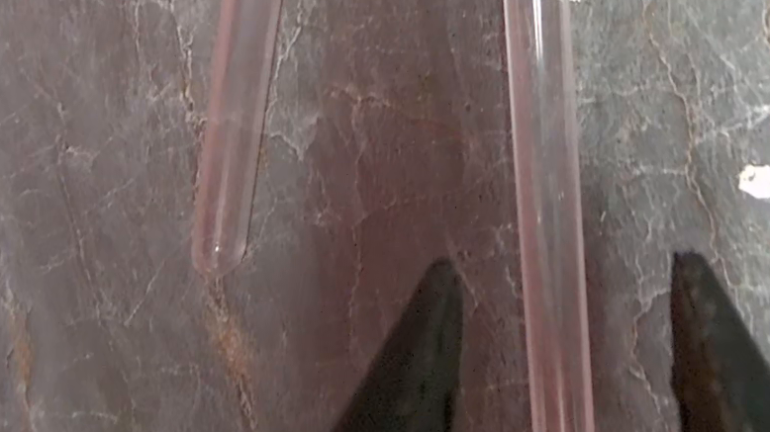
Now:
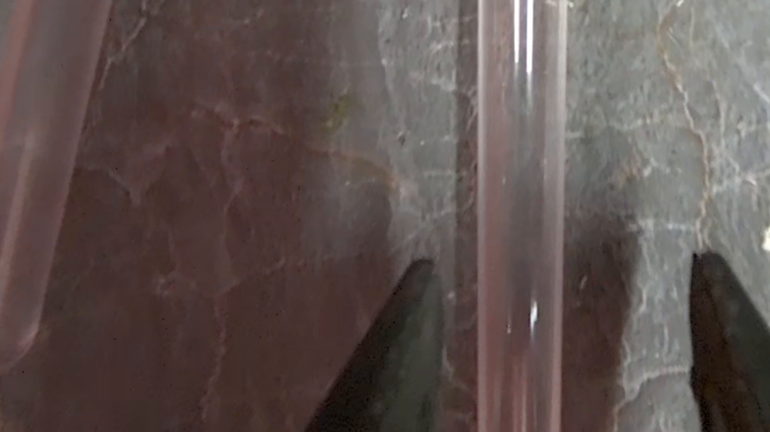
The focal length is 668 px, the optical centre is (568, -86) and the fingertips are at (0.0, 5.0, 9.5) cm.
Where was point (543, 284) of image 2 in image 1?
[567, 235]
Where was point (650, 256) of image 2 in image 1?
[652, 195]
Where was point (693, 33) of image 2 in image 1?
[670, 16]
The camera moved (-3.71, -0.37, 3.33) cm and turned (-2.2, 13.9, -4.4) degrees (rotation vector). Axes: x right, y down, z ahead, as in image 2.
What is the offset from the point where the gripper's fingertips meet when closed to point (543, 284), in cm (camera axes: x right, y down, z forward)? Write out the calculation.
Match in image 1: (567, 235)
Lens distortion: small
With the camera's turn undone = (567, 235) rotated by (2.2, -13.9, 4.4) degrees = (379, 207)
Disparity in x = 379 - 543 = -164 px
Pixels from centre = 379 - 568 = -189 px
Depth = (focal length * move right - pixels from centre * move ahead) / disparity = (668 * (-3.71) - (-189) * 3.33) / (-164) = (-2478.28 - (-629.37)) / (-164) = -1848.91 / (-164) = 11.3 cm
Right of the camera: about -0.4 cm
Down from the camera: about 5.9 cm
Offset = (right, down, depth) - fingertips = (-0.4, 5.9, 11.3) - (0.0, 5.0, 9.5) = (-0.4, 0.9, 1.8) cm
Is that point where the fingertips would close? maybe
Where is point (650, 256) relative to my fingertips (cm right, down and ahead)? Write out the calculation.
Match in image 1: (652, 195)
Lens distortion: small
With the camera's turn undone = (652, 195) rotated by (2.2, -13.9, 4.4) degrees = (469, 165)
Disparity in x = 469 - 650 = -181 px
Pixels from centre = 469 - 568 = -99 px
Depth = (focal length * move right - pixels from centre * move ahead) / disparity = (668 * (-3.71) - (-99) * 3.33) / (-181) = (-2478.28 - (-329.67)) / (-181) = -2148.61 / (-181) = 11.9 cm
Right of the camera: about 1.5 cm
Down from the camera: about 5.7 cm
Offset = (right, down, depth) - fingertips = (1.5, 5.7, 11.9) - (0.0, 5.0, 9.5) = (1.5, 0.7, 2.4) cm
Is that point where the fingertips would close? no
